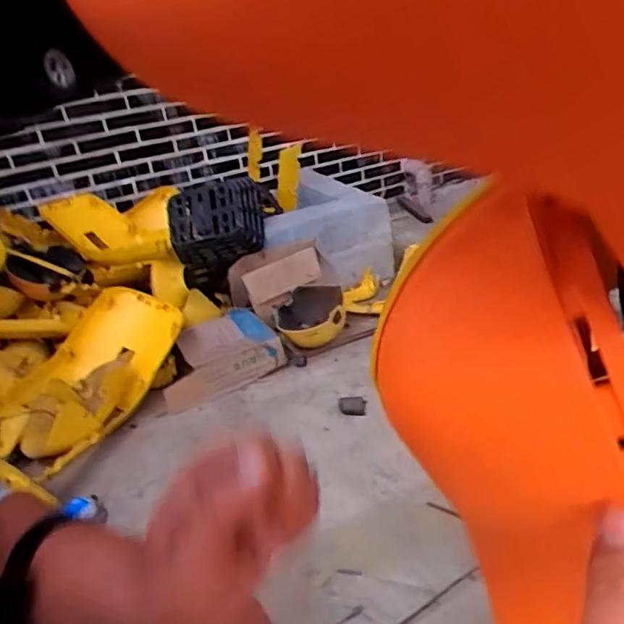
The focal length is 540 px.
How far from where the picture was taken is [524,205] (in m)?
0.196

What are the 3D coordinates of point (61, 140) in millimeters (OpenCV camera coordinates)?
(-920, -631, 1973)

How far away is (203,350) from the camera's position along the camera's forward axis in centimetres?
171.3

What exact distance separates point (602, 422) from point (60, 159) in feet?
7.224

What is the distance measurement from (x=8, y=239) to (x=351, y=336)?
4.254 ft

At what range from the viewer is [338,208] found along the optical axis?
6.481ft

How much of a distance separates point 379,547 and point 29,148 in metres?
1.832

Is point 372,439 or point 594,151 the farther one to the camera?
point 372,439

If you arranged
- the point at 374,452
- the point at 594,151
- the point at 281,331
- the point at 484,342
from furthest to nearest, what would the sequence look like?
the point at 281,331, the point at 374,452, the point at 484,342, the point at 594,151

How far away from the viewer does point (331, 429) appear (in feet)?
4.584

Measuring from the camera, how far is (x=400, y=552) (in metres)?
1.060

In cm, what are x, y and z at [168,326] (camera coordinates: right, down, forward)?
(-43.7, 4.5, 163.7)

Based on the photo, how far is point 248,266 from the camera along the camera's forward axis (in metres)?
1.794

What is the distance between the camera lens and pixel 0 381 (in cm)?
157.5

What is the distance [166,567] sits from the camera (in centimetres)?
26.7

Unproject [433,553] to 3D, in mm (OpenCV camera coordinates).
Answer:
(235, 468, 1042)

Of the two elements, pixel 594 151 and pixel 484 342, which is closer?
pixel 594 151

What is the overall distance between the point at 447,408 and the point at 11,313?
1.947 meters

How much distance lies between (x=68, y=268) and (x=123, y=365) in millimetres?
501

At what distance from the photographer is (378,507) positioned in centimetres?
117.7

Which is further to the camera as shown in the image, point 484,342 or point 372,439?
point 372,439

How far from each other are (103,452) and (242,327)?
562mm

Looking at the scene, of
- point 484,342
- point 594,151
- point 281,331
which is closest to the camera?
point 594,151
